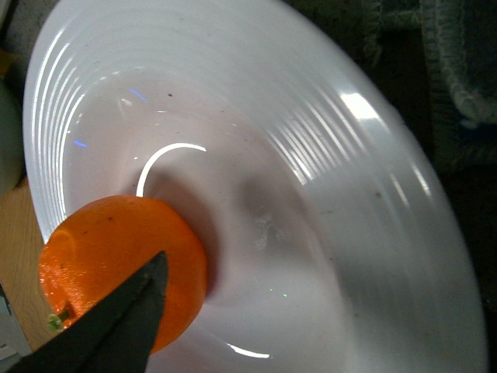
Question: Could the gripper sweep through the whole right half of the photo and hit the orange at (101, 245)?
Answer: no

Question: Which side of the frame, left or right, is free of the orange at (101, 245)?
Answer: right

